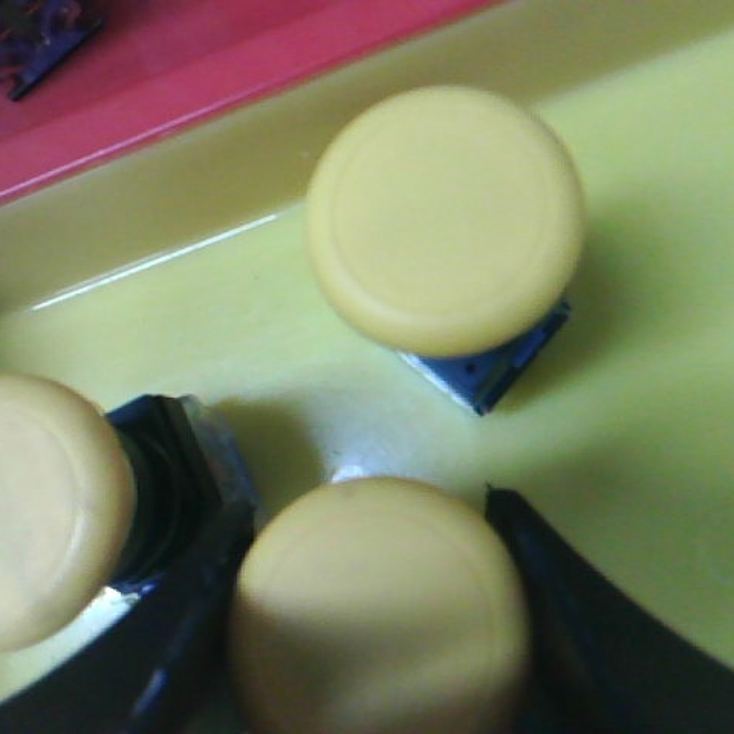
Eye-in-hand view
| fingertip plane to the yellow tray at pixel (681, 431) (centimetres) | 5 |
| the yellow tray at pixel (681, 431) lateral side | right |
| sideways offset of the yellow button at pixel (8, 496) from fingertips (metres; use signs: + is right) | -0.05 |
